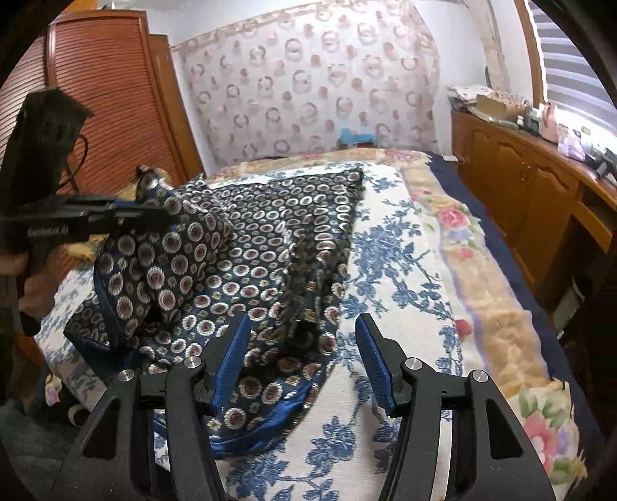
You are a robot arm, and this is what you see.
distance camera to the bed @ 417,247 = 0.210 m.
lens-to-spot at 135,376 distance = 0.061 m.
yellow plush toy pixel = Not in the image.
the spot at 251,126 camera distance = 1.997 m.
